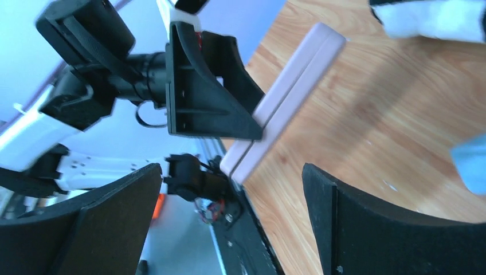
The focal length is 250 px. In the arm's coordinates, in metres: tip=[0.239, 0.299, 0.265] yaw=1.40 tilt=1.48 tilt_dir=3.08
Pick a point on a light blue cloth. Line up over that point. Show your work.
Light blue cloth: at (468, 153)
Going straight down, the gripper lands at: (395, 228)
Gap right in the image: about 0.094 m
Gap up in the image: about 0.059 m
Image right, in the arm's axes = (cos(yaw), sin(yaw)) = (cos(1.40), sin(1.40)) = (0.170, 0.985)
Image up, in the arm's axes = (-sin(yaw), cos(yaw)) = (-0.985, 0.170)
Move = gap right * image right + gap up * image up = 0.094 * (0.170, 0.985) + 0.059 * (-0.985, 0.170) = (-0.042, 0.103) m
New position = tip + move = (0.239, 0.299) + (-0.042, 0.103) = (0.197, 0.402) m
Distance to move = sqrt((-0.042)^2 + 0.103^2) = 0.111 m
Lined up to begin with (within 0.02 m)? 0.111 >= 0.02, so no
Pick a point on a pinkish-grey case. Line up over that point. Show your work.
Pinkish-grey case: at (321, 46)
Going straight down, the gripper lands at: (395, 228)
Gap right in the image: about 0.054 m (measured parallel to the ground, though from here the point appears left of the landing spot)
Gap up in the image: about 0.100 m
Image right, in the arm's axes = (cos(yaw), sin(yaw)) = (cos(1.40), sin(1.40)) = (0.170, 0.985)
Image up, in the arm's axes = (-sin(yaw), cos(yaw)) = (-0.985, 0.170)
Move = gap right * image right + gap up * image up = 0.054 * (0.170, 0.985) + 0.100 * (-0.985, 0.170) = (-0.089, 0.070) m
New position = tip + move = (0.239, 0.299) + (-0.089, 0.070) = (0.150, 0.369) m
Distance to move = sqrt((-0.089)^2 + 0.070^2) = 0.113 m
Lined up to begin with (within 0.02 m)? 0.113 >= 0.02, so no
